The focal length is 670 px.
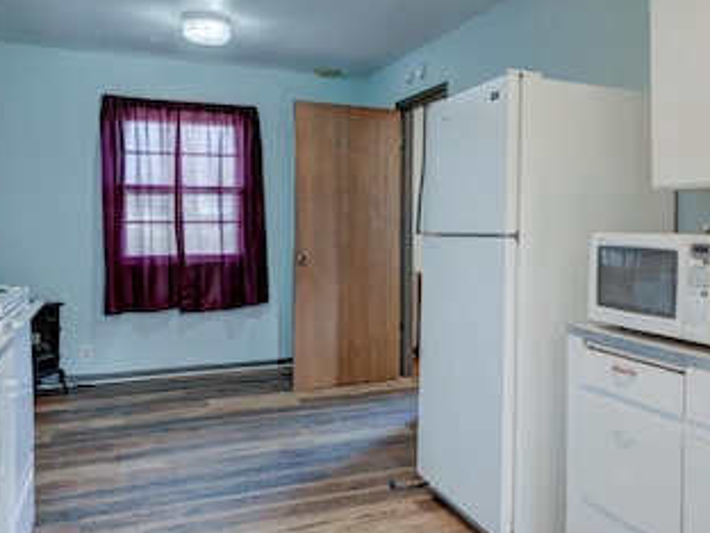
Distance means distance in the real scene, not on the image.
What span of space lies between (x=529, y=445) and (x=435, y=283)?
829 mm

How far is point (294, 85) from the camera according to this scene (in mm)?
5654

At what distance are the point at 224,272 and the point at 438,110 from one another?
121 inches

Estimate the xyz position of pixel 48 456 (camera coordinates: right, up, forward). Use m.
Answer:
(-1.50, -0.95, 3.70)

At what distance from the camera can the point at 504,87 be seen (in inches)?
90.3

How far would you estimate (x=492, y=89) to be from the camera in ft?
7.77

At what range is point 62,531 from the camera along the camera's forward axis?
2.81 meters

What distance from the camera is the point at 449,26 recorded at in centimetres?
413

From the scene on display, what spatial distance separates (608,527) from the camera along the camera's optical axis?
6.63ft

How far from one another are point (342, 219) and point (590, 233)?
2.79m

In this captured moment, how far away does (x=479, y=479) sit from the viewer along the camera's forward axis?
2536 millimetres

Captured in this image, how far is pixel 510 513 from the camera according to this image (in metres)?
2.37

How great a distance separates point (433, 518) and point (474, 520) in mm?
244

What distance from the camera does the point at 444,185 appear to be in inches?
110

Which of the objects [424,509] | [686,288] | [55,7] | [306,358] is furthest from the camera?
[306,358]

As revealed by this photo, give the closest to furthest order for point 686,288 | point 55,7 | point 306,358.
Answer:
point 686,288 < point 55,7 < point 306,358

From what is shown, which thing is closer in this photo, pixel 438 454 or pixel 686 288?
pixel 686 288

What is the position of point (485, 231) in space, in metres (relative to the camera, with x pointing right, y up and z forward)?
(0.49, 0.13, 2.44)

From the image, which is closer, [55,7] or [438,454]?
[438,454]

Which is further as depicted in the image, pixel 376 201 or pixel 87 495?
pixel 376 201

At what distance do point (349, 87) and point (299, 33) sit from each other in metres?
1.45

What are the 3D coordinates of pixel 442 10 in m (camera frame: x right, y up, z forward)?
(0.52, 1.49, 3.82)

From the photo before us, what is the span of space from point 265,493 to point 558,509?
132 cm
